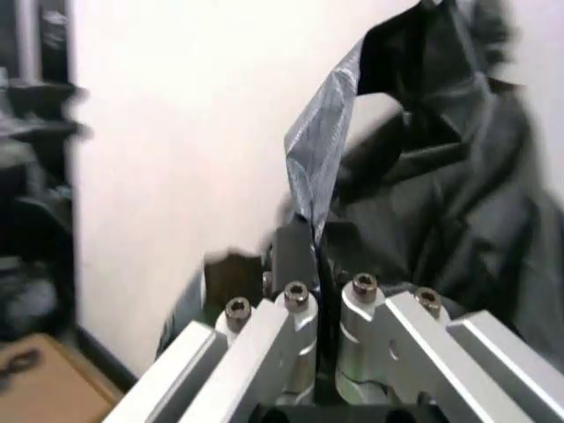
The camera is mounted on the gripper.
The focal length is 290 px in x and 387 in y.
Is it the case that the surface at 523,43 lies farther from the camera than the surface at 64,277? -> No.
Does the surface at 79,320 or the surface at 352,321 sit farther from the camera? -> The surface at 79,320.
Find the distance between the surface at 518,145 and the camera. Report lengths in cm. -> About 24.5 cm.
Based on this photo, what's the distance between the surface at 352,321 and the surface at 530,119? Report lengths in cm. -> About 28.8 cm.
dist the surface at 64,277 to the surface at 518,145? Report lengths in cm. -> About 93.1 cm.
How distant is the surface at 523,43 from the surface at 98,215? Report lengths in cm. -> About 78.0 cm.
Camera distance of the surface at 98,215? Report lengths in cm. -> About 67.1 cm.
